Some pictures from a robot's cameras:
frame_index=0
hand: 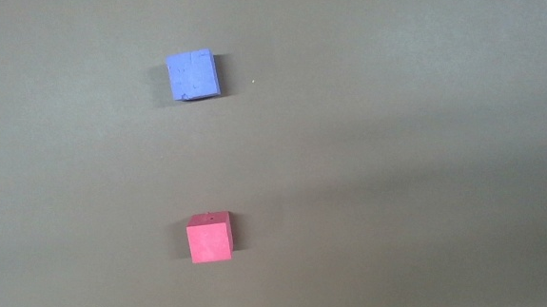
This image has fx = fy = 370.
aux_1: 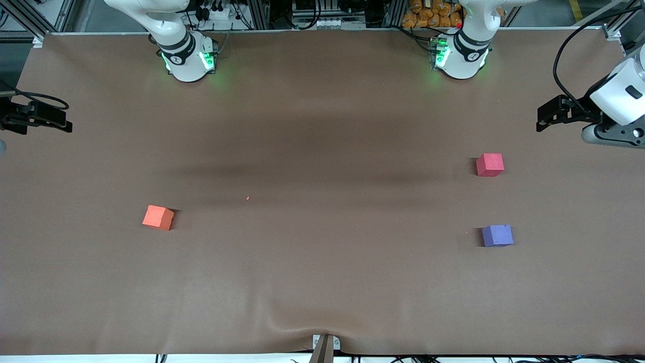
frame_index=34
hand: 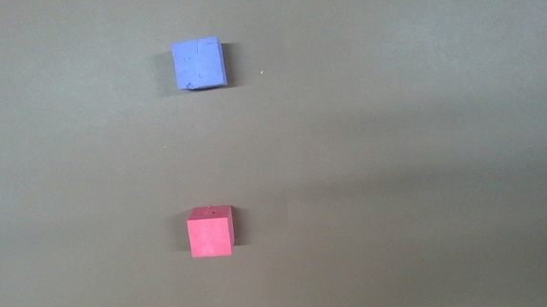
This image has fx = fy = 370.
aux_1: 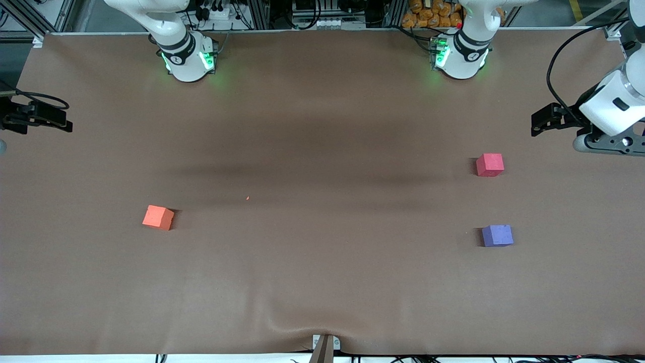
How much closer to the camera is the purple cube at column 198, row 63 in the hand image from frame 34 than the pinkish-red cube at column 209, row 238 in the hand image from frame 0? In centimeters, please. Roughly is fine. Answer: 8 cm
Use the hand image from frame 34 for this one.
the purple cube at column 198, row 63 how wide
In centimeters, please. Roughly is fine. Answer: 6 cm
